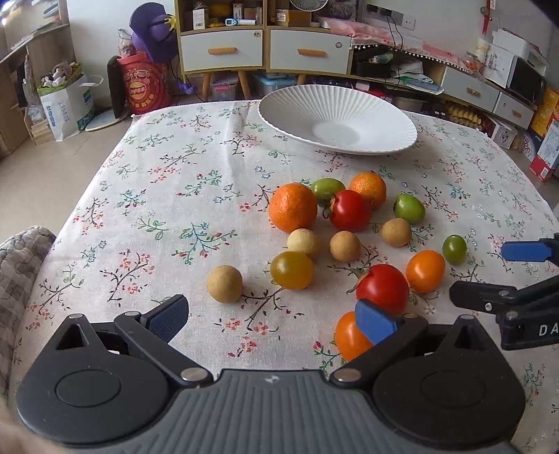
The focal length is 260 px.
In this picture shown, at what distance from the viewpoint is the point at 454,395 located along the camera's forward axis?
42 mm

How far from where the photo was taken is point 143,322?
0.093 meters

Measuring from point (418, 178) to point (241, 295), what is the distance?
0.832ft

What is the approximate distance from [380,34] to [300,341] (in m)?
1.286

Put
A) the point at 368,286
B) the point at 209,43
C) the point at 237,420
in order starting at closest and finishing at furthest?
the point at 237,420, the point at 368,286, the point at 209,43

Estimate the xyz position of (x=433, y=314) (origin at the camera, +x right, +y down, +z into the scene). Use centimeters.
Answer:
(12.8, 6.0, 17.0)

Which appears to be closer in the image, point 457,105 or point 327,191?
point 327,191

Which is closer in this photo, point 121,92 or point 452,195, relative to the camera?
point 452,195

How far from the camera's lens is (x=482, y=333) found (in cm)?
6.6

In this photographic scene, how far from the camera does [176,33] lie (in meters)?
0.836

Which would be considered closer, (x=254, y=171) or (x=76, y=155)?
(x=254, y=171)

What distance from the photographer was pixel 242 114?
363 millimetres

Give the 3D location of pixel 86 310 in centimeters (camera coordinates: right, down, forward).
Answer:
(-15.2, 5.9, 16.8)

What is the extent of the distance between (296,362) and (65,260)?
0.759ft

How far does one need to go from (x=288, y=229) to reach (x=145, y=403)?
0.174 metres

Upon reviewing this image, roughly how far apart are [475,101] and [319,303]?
1604mm

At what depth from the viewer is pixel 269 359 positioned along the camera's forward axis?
155 mm

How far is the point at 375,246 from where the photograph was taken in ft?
0.705

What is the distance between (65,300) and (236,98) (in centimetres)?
120.6

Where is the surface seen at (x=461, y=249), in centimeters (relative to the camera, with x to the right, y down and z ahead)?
(17.4, 1.0, 19.2)

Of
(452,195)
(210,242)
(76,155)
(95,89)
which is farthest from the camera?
(95,89)

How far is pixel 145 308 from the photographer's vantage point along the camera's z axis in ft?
0.574

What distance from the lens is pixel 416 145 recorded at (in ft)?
1.108
